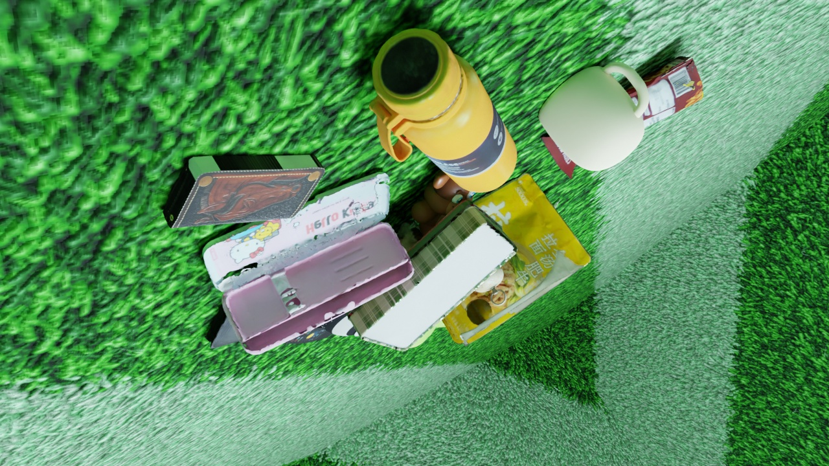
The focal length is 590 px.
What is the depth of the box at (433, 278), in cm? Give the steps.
Edges: (363, 339), (494, 220)
Actual size ≈ 21.5 cm
Size in pixels = √((494 - 363)² + (339 - 220)²) = 177 px
Distance from the camera = focal length · actual size / size in pixels = 590 · 21.5 / 177 = 71.7 cm
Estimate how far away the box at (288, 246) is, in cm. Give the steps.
Edges: (211, 346), (409, 262)
Actual size ≈ 22.4 cm
Size in pixels = √((409 - 211)² + (346 - 262)²) = 215 px
Distance from the camera = focal length · actual size / size in pixels = 590 · 22.4 / 215 = 61.5 cm
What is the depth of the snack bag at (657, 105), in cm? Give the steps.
Edges: (556, 164), (692, 60)
Actual size ≈ 23.3 cm
Size in pixels = √((692 - 556)² + (164 - 60)²) = 171 px
Distance from the camera = focal length · actual size / size in pixels = 590 · 23.3 / 171 = 80.4 cm
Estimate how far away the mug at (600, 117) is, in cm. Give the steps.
Edges: (556, 146), (643, 80)
Actual size ≈ 12.7 cm
Size in pixels = √((643 - 556)² + (146 - 80)²) = 109 px
Distance from the camera = focal length · actual size / size in pixels = 590 · 12.7 / 109 = 68.7 cm
